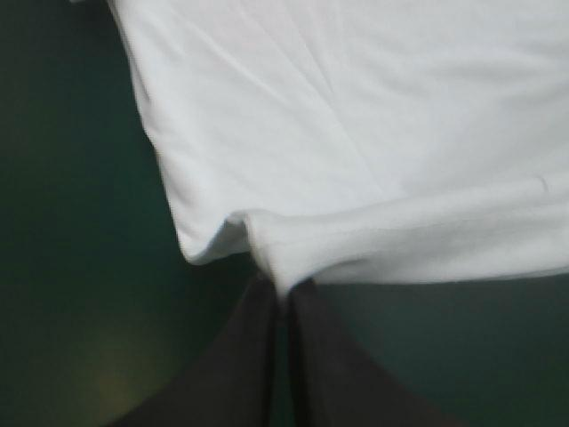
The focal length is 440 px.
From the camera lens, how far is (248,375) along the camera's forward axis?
72 millimetres

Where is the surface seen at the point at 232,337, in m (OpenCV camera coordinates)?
(-0.009, 0.028, 0.085)

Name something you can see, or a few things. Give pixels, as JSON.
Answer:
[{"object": "teal-green cover", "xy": [72, 267]}, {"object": "white shirt", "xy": [356, 133]}]

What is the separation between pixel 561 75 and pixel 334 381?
0.289 metres

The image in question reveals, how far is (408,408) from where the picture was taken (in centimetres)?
6.2

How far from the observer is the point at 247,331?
87mm

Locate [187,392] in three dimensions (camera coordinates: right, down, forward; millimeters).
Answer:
(-14, 30, 67)

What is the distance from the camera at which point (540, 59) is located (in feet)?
0.920

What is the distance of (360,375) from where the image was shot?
7.2cm

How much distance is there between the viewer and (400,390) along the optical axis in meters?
0.068

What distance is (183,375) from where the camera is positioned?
0.238ft

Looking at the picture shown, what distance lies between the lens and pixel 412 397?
0.217 ft
